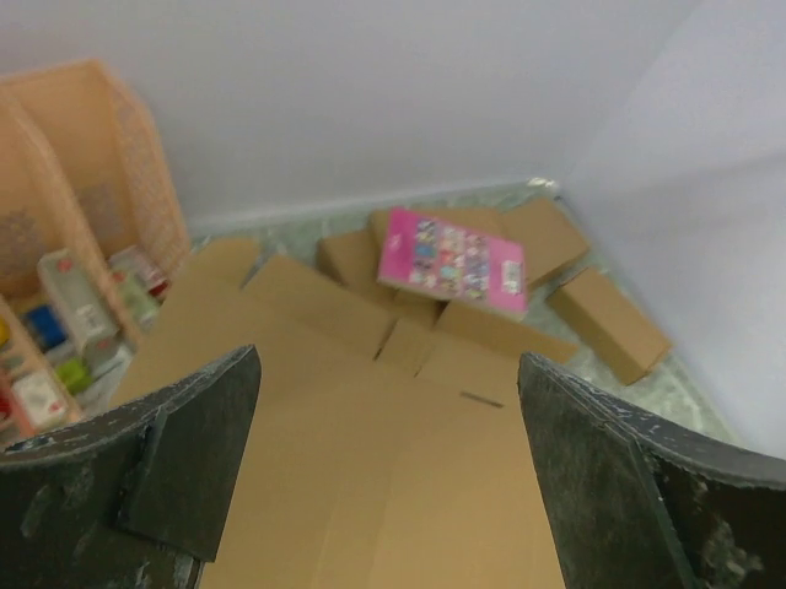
left or right: which way does the pink booklet go to reach the cardboard near x=626, y=340? Answer: right
Pick the cardboard near x=626, y=340 as your reference: is the box near x=504, y=336 to the left or to the right in the frame? Answer: left
